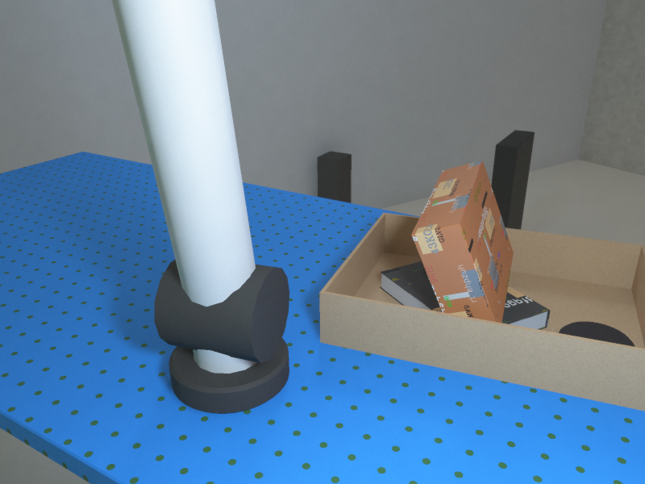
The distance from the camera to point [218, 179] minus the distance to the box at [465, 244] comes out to -4.6 inches.
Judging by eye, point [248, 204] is 48.6 inches from the camera.
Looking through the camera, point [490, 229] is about 29.5 inches away.
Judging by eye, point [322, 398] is 25.3 inches from the camera.
